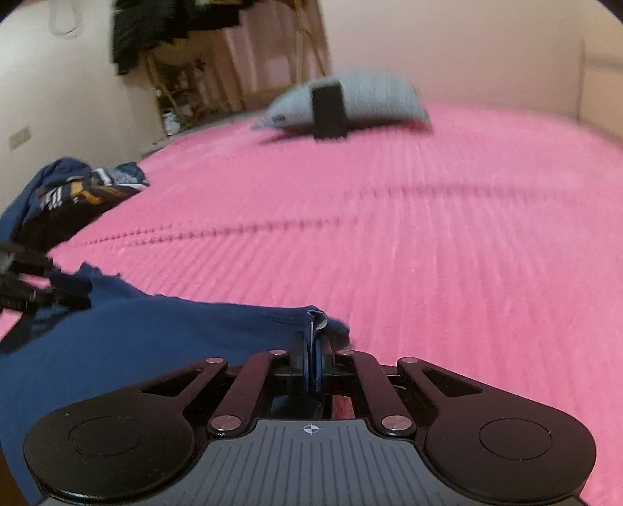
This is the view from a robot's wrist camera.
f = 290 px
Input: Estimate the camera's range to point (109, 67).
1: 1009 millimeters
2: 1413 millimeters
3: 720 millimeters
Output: 2
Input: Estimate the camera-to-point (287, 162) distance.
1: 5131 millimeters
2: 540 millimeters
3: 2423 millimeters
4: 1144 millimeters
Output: 2
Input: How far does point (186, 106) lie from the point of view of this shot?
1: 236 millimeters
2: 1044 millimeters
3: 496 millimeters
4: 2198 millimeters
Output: 4
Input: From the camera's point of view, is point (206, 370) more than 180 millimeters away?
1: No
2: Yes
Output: 1
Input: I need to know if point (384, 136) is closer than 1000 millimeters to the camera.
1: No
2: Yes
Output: 2
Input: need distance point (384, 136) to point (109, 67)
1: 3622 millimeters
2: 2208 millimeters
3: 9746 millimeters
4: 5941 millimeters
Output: 2
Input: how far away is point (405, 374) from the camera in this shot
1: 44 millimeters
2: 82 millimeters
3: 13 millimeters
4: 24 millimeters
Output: 2
